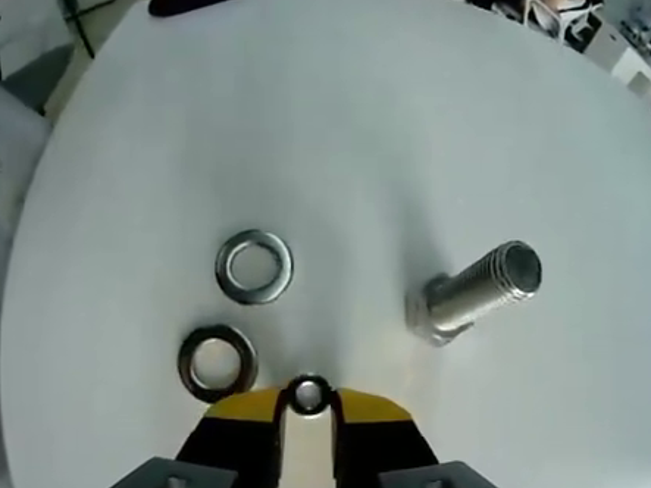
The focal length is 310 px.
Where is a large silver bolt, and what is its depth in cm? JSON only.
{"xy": [446, 307], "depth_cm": 11.0}
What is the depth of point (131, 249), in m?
0.14
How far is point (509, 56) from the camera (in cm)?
24.2
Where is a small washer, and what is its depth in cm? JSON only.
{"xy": [246, 296], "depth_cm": 13.6}
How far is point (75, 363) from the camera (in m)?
0.12
